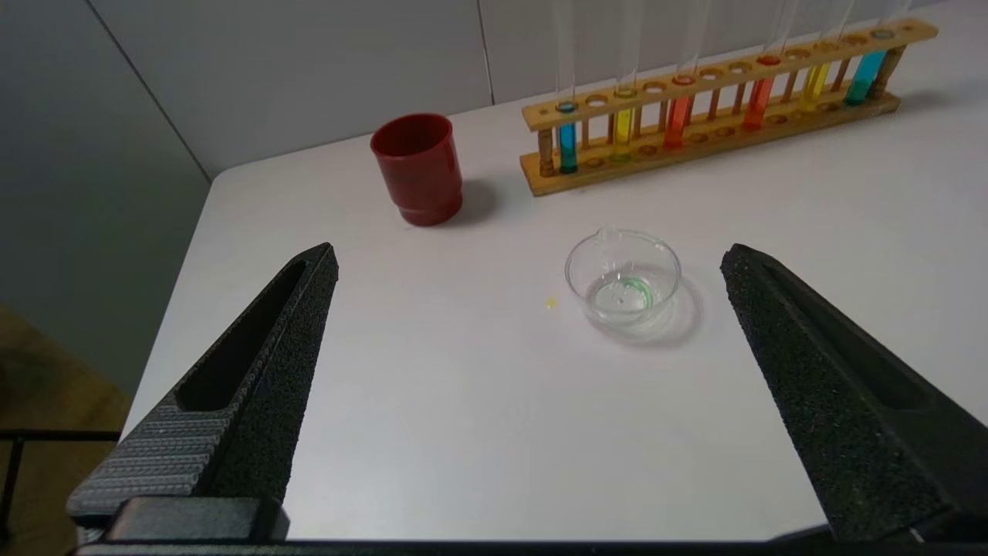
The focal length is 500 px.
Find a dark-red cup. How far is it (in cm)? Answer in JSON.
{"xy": [403, 163], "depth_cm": 46.3}
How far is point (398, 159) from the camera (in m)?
0.460
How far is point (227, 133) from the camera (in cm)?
64.9
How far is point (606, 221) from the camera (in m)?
0.492
